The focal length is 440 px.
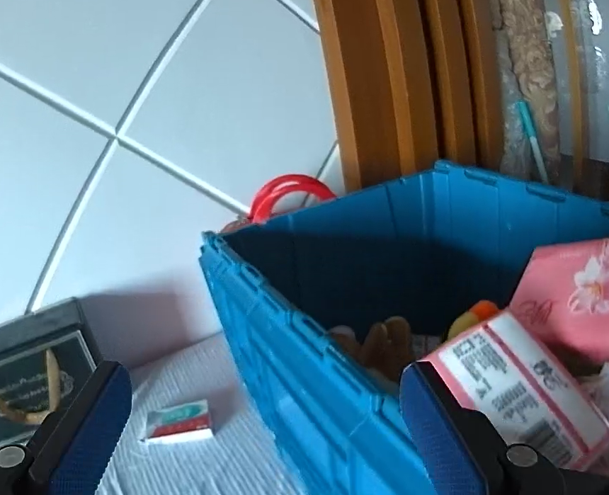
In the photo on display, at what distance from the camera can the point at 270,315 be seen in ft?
1.167

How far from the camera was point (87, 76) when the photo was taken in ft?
2.127

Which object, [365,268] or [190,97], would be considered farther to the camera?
[190,97]

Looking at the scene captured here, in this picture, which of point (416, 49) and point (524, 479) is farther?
point (416, 49)

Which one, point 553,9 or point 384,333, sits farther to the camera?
point 553,9

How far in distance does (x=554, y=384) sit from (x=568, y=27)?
1.425 metres

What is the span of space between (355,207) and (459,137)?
49.4cm

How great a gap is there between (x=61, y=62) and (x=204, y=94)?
27.6 cm

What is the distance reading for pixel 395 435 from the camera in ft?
0.703

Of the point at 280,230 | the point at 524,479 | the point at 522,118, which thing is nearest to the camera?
the point at 524,479

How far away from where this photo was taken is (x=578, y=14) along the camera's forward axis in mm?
1103

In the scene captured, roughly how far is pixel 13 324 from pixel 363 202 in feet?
2.076

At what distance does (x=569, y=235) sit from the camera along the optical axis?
0.474 m

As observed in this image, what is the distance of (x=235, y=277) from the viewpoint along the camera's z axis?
43.2 centimetres

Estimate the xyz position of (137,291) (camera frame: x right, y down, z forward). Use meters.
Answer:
(-0.320, 0.085, 0.797)

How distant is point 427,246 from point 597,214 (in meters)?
0.306

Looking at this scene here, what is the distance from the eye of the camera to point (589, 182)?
1326 mm

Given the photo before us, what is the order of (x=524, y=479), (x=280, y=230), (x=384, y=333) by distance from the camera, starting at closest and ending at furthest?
(x=524, y=479), (x=384, y=333), (x=280, y=230)

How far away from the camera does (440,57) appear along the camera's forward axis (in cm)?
88.9

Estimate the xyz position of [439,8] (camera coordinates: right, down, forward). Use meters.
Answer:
(0.311, -0.531, 0.842)

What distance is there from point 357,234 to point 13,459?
0.587 metres

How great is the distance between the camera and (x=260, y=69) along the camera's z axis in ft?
2.696

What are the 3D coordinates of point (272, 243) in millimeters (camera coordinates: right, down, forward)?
(-42, -5, 578)
